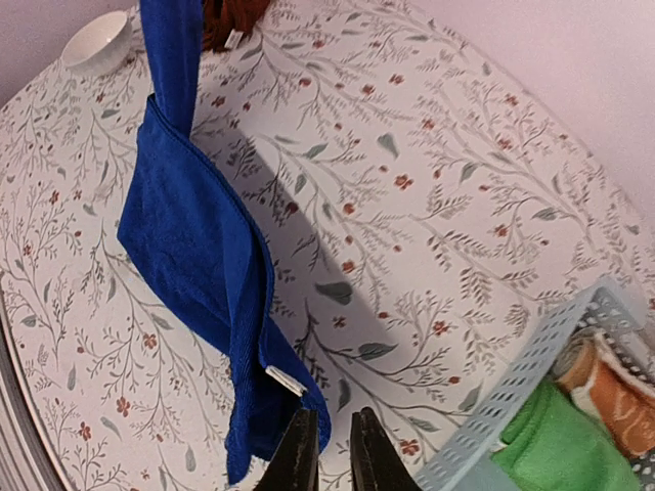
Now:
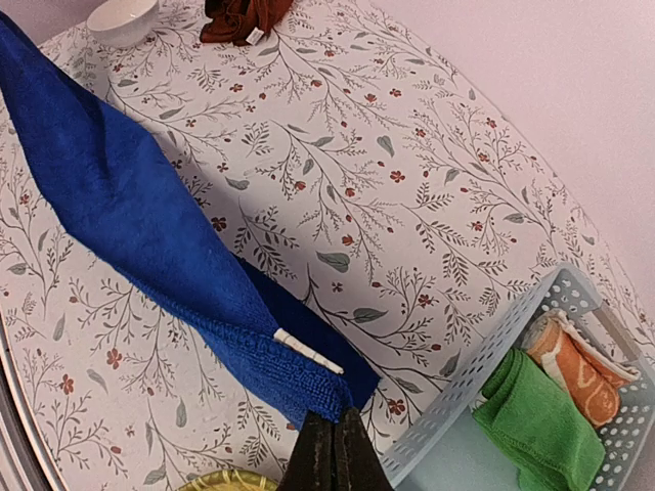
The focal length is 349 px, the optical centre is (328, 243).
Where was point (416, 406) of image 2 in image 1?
[431, 445]
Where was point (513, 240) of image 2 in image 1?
[544, 243]
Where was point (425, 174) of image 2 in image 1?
[436, 174]
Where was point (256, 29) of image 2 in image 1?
[233, 31]
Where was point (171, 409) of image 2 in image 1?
[180, 455]
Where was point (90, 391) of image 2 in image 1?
[106, 437]
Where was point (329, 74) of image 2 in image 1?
[319, 68]
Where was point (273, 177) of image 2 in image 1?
[262, 201]
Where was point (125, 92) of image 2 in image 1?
[108, 124]
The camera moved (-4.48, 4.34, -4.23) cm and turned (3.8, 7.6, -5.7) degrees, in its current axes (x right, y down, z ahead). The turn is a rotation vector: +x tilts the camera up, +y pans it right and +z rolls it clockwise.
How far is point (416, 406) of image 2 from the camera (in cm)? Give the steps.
In image 1: (431, 445)
Lens distortion: too large to triangulate
Depth by eye ~ 29.0 cm
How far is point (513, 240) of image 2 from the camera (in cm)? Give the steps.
In image 1: (544, 243)
Lens distortion: too large to triangulate
Depth by eye ~ 37.1 cm
